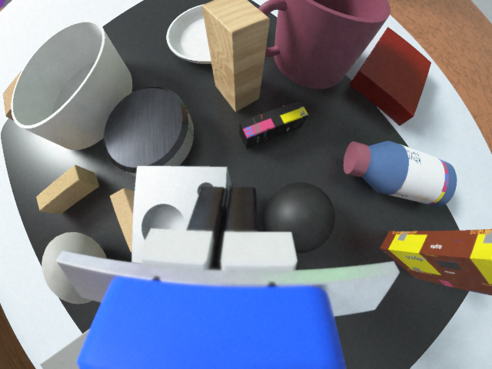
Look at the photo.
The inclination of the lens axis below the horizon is 80°.
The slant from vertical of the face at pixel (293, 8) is 1°.
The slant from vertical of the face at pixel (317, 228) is 68°.
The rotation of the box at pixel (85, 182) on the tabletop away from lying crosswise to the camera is 30°.
